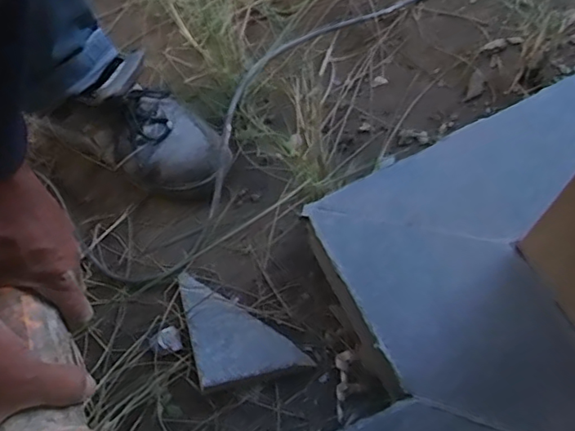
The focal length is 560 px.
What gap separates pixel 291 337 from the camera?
56.9cm

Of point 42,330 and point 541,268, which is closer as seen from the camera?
point 42,330

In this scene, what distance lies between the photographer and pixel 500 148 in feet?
1.730

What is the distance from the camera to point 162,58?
2.309 feet

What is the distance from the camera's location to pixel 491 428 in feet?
1.390

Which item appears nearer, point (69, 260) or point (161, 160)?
point (69, 260)

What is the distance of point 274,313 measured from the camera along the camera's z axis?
0.583 metres

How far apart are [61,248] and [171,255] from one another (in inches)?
8.65

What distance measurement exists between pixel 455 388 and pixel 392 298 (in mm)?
85

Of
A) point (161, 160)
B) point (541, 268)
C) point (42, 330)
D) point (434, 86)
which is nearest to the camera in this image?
point (42, 330)

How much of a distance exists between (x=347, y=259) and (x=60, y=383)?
246 mm

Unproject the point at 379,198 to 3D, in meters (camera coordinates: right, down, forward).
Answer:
(0.083, -0.015, 0.507)

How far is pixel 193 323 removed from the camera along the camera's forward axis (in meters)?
0.560

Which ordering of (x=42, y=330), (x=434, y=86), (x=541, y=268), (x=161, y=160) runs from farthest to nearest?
(x=434, y=86)
(x=161, y=160)
(x=541, y=268)
(x=42, y=330)

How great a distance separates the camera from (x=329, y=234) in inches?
19.67

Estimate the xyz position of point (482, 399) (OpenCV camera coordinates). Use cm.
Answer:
(15.1, 14.3, 43.3)

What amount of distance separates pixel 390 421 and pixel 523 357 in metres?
0.119

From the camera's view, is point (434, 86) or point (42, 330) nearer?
point (42, 330)

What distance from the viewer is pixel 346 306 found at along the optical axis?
56.9cm

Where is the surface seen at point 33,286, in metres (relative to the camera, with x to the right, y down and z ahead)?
(-0.187, 0.052, 0.411)

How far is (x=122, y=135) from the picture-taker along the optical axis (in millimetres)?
618

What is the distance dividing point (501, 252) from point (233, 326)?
264 millimetres

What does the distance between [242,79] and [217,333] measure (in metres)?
0.286
